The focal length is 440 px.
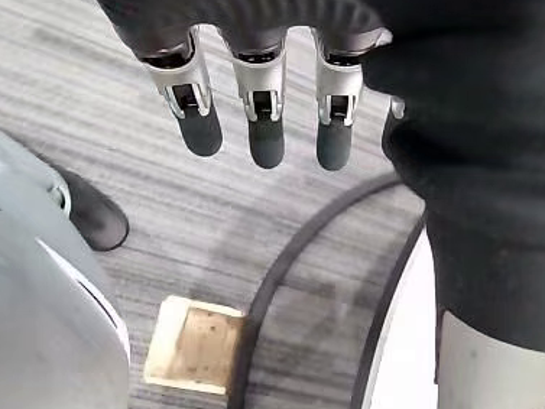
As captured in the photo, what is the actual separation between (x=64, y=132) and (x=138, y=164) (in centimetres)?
9.0

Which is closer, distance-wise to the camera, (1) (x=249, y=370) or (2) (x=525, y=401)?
(2) (x=525, y=401)

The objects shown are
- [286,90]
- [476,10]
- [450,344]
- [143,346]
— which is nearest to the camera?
[476,10]

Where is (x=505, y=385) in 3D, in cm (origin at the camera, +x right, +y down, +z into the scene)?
(3.9, 3.0, 6.8)

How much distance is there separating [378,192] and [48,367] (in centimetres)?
57.3

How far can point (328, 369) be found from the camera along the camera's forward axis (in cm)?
57.9

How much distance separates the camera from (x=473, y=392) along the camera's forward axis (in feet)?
0.236

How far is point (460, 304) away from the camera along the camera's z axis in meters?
0.069

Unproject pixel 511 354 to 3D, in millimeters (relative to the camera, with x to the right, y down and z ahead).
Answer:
(39, 24, 65)

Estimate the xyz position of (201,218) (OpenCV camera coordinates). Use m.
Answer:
(-0.092, 0.021, 0.590)

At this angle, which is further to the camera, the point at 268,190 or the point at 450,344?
the point at 268,190

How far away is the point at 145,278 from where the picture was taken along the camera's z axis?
0.558 metres

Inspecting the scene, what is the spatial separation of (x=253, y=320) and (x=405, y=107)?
533 millimetres

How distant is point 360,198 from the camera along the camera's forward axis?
2.121ft

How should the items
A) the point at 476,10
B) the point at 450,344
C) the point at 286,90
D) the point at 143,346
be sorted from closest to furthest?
1. the point at 476,10
2. the point at 450,344
3. the point at 143,346
4. the point at 286,90

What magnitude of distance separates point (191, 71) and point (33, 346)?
0.318ft

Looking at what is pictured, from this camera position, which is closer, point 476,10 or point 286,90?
point 476,10

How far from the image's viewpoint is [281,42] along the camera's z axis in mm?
145

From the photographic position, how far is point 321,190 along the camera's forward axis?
63.3 cm

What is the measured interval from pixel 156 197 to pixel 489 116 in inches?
22.05

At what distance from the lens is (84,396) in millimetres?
143

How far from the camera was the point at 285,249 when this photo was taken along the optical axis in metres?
0.604
